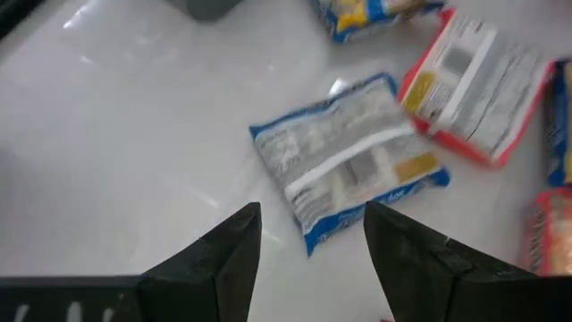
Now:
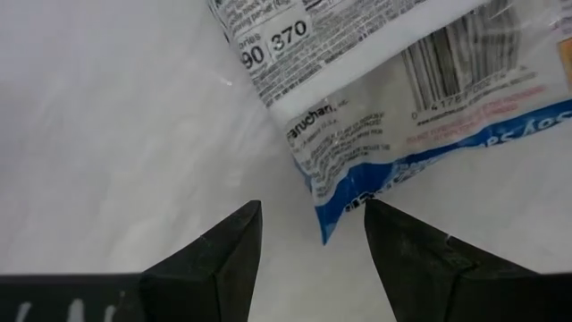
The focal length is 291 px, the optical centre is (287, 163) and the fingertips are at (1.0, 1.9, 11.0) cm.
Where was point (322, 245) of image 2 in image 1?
[307, 259]
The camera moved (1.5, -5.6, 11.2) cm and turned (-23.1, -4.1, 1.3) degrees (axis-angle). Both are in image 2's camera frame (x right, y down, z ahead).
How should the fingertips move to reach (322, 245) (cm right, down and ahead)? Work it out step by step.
Same point in image 1: (307, 259)
Lens distortion: small
Corrected for the turn = (307, 259) rotated by (23.1, 4.1, -1.3) degrees = (328, 138)
Shift in y = 138 − 245 = -107 px
Pixels from centre = 138 − 163 = -25 px
Depth = (focal length × move down − pixels from centre × move ahead) ÷ shift = (291 × (-5.6) − (-25) × 11.2) ÷ (-107) = (-1629.6 − (-280)) ÷ (-107) = -1349.6 ÷ (-107) = 12.6 cm
Right of the camera = (x − centre x) × depth ÷ focal length = (322 − 287) × 12.6 ÷ 291 = 1.5 cm
Down from the camera = (y − centre y) × depth ÷ focal length = (245 − 163) × 12.6 ÷ 291 = 3.6 cm
Offset = (right, down, depth) − fingertips = (1.5, 3.6, 12.6) − (1.0, 1.9, 11.0) = (0.5, 1.7, 1.6) cm
Would the fingertips close on that exact spot? no
